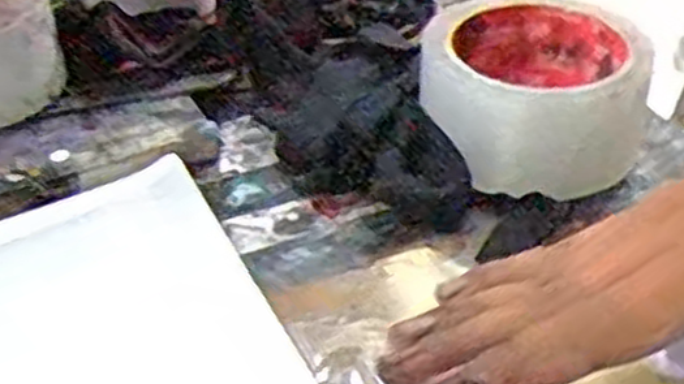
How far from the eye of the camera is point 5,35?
43.1 cm

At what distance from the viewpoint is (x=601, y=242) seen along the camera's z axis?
0.321 metres

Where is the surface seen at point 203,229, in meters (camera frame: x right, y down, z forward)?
(-0.057, 0.016, 0.412)

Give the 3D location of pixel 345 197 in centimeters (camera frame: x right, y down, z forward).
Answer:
(0.2, 0.2, 43.1)

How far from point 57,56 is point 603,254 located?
0.263 metres

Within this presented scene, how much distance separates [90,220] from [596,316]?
8.74 inches

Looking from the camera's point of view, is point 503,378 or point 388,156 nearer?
point 503,378

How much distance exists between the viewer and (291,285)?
1.290 ft

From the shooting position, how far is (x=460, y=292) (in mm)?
332

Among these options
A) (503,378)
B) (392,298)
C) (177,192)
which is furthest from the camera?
(177,192)

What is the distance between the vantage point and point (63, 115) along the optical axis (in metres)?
0.452

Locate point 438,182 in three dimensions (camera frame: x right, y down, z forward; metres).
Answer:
(0.042, -0.004, 0.430)

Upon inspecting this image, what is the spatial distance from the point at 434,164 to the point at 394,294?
7.7 cm

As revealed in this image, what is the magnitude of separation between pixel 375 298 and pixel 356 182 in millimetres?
71

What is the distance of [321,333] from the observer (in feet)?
1.221

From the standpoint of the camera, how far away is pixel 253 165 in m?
0.454

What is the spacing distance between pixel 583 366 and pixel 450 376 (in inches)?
1.47

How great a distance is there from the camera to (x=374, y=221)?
0.421 m

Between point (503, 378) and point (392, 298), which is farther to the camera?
point (392, 298)

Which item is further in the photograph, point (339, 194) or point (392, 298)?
point (339, 194)

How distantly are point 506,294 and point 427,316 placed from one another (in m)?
0.026

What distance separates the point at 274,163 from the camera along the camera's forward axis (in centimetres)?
45.5

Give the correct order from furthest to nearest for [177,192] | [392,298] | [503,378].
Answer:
[177,192] > [392,298] > [503,378]
